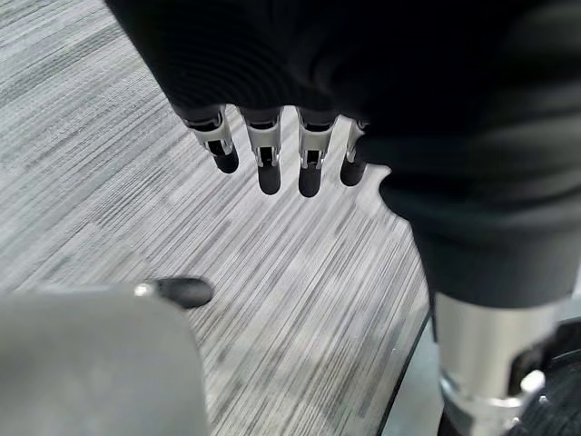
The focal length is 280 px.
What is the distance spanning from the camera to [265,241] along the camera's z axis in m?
0.608

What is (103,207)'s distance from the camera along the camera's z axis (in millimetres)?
521

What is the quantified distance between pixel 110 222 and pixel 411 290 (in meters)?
0.687

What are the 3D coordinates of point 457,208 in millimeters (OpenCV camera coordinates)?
(28, -5, 50)

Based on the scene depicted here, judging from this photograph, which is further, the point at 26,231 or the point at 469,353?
the point at 26,231

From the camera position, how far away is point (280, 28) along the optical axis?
49 millimetres

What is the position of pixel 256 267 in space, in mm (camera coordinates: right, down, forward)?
(-84, 69, 589)

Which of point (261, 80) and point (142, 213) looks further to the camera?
point (142, 213)

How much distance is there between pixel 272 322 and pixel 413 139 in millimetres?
568

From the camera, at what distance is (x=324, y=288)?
63.4 cm

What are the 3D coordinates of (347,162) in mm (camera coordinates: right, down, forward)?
(31, -44, 173)

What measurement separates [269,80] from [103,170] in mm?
596

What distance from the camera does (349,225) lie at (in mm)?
689

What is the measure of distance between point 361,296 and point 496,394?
613mm

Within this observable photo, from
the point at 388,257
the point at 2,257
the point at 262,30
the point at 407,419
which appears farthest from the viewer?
the point at 388,257

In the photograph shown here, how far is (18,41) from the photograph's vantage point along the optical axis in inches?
20.77

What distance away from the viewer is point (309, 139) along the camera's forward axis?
0.461 feet

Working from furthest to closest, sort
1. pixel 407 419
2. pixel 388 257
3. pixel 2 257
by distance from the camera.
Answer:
pixel 388 257 → pixel 407 419 → pixel 2 257

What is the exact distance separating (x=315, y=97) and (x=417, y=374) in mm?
669

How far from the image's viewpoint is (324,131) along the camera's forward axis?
14.0 cm

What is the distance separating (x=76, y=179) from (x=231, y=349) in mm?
421

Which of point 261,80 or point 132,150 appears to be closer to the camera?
point 261,80

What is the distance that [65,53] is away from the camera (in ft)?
1.813
